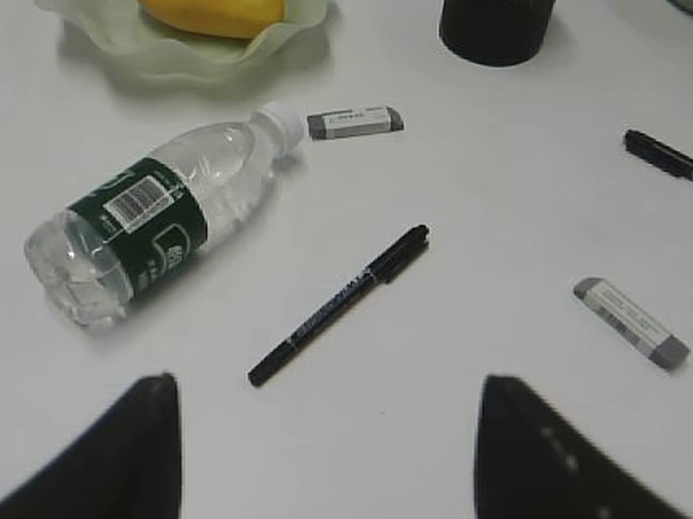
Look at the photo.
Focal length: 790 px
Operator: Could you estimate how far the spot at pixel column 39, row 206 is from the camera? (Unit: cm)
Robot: 46.5 cm
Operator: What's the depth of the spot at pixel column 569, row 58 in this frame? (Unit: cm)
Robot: 57.8 cm
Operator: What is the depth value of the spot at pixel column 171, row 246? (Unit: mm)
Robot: 406 mm
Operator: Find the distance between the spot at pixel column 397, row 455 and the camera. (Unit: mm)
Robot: 382 mm
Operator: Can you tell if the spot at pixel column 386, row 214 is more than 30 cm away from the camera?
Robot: Yep
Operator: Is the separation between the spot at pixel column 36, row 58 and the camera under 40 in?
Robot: Yep
